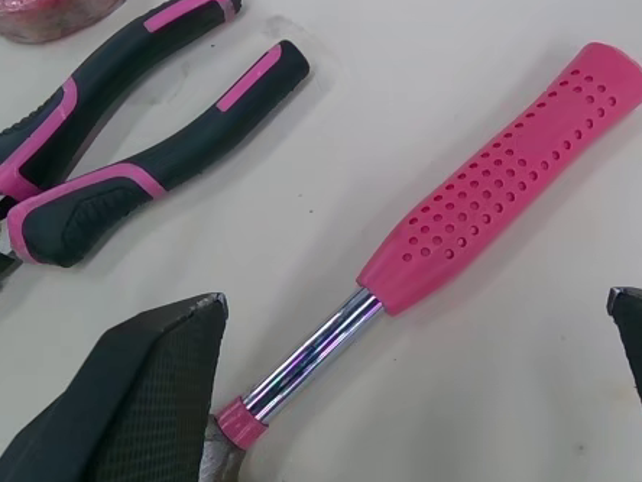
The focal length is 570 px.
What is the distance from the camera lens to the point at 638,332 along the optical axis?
3.47 inches

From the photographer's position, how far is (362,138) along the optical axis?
179 millimetres

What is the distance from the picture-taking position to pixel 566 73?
6.34 inches

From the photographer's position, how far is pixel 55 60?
0.682 ft

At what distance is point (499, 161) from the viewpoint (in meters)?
0.155

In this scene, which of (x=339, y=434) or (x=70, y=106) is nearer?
(x=339, y=434)

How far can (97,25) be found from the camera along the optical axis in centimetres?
20.9

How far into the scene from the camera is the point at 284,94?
17.6 centimetres

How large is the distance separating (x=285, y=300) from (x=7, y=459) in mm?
106

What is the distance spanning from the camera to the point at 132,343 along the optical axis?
0.239 ft

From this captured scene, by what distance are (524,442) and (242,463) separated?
72mm

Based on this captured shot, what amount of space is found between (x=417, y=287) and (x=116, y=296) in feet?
0.296

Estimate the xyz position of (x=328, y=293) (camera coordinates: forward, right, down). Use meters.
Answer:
(0.163, 0.002, 0.015)

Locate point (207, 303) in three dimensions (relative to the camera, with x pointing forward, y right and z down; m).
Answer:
(0.093, -0.018, 0.010)

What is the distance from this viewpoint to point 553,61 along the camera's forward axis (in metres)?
0.179

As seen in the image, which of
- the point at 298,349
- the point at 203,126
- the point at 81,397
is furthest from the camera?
the point at 203,126

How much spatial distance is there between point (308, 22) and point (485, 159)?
83mm

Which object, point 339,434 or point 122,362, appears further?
point 339,434

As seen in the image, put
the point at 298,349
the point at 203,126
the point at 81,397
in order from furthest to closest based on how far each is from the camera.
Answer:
1. the point at 203,126
2. the point at 298,349
3. the point at 81,397

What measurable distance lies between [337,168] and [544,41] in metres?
0.081

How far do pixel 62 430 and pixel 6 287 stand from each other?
5.29 inches

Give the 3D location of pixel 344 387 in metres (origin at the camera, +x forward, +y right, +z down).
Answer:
(0.154, 0.007, 0.040)
